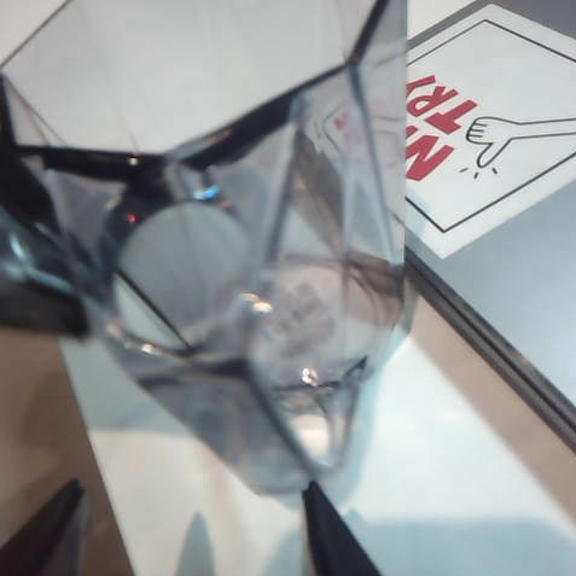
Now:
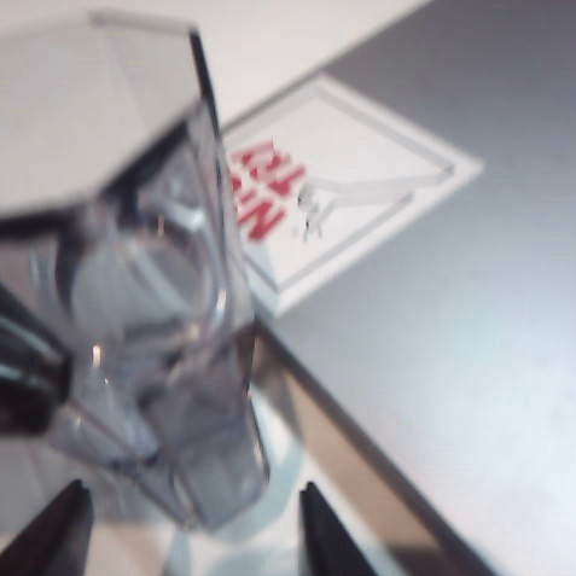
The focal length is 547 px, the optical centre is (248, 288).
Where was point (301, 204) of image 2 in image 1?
[470, 141]
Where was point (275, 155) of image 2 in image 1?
[438, 90]
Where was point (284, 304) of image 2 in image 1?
[450, 245]
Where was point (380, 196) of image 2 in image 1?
[568, 131]
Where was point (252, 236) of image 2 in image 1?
[413, 173]
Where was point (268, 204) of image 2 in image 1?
[431, 141]
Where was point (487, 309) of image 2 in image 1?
out of view
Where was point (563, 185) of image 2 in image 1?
out of view
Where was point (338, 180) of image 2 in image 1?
[515, 114]
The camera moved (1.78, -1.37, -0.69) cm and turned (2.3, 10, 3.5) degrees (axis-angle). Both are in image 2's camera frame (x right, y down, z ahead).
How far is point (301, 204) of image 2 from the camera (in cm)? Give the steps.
In image 1: (470, 141)
Lens distortion: small
With the camera's turn undone = (470, 141) rotated by (-2.3, -10, -3.5) degrees = (356, 162)
Parallax in x = 356 − 301 = 55 px
Pixels from centre = 356 − 248 = 108 px
Depth = (focal length × move right − pixels from centre × move ahead) ÷ parallax = (547 × 1.78 − 108 × (-0.69)) ÷ 55 = (973.66 − (-74.52)) ÷ 55 = 1048.18 ÷ 55 = 19.1 cm
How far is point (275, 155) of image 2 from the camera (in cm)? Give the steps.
In image 1: (438, 90)
Lens distortion: small
With the camera's turn undone = (438, 90) rotated by (-2.3, -10, -3.5) degrees = (323, 114)
Parallax in x = 323 − 275 = 48 px
Pixels from centre = 323 − 248 = 75 px
Depth = (focal length × move right − pixels from centre × move ahead) ÷ parallax = (547 × 1.78 − 75 × (-0.69)) ÷ 48 = (973.66 − (-51.75)) ÷ 48 = 1025.41 ÷ 48 = 21.4 cm
